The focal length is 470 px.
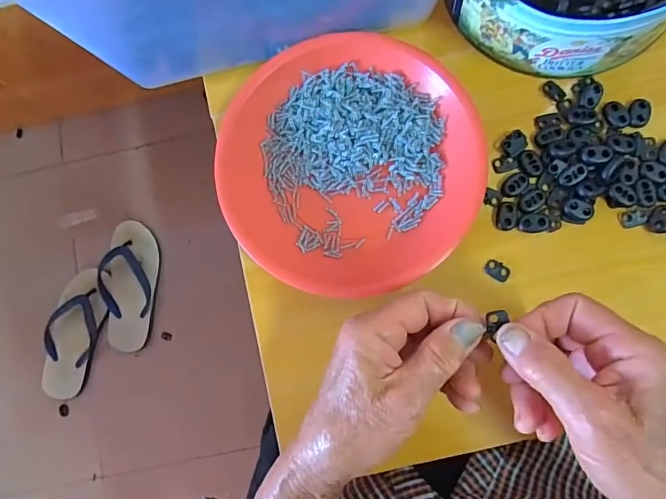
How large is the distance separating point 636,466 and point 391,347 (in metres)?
0.13

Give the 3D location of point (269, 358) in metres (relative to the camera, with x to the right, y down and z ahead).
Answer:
(-0.049, 0.083, 0.358)

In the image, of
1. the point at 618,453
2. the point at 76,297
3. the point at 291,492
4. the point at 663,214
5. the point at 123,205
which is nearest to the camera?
the point at 618,453

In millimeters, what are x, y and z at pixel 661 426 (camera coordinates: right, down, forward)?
(155, 83, 220)

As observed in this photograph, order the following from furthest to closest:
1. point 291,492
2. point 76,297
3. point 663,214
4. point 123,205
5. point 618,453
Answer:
point 123,205
point 76,297
point 663,214
point 291,492
point 618,453

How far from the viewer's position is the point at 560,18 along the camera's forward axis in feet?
0.99

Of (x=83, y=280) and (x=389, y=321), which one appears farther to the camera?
(x=83, y=280)

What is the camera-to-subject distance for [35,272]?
0.91 meters

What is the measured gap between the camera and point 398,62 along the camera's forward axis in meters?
0.36

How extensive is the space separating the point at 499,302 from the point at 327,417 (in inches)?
6.46

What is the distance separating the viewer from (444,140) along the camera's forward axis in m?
0.36

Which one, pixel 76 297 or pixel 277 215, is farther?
pixel 76 297

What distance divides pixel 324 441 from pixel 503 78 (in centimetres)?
30.3

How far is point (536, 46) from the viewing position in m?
0.33

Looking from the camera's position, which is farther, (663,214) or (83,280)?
(83,280)

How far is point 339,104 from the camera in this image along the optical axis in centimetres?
36.3

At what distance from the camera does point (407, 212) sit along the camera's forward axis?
36.0 centimetres

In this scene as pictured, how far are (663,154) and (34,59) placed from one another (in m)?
0.86

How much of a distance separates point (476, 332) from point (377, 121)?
18.2 centimetres

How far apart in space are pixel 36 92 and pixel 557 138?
831 mm

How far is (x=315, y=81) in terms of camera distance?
1.203 feet

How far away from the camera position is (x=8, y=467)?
855 mm

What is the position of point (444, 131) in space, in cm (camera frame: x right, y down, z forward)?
(8.5, -9.0, 35.7)
